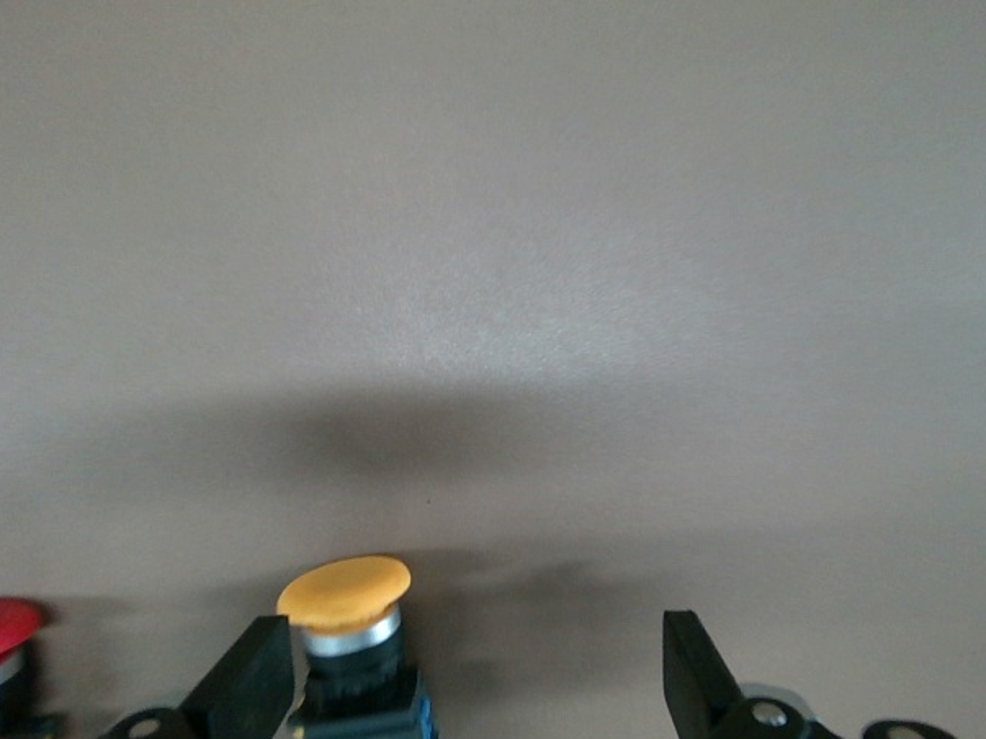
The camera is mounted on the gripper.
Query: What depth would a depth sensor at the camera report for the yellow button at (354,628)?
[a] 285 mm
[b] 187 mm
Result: [b]
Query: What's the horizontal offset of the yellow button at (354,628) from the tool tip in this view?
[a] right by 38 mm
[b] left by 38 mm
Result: [b]
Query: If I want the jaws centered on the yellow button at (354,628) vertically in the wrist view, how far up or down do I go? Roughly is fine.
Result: Down by 12 mm.
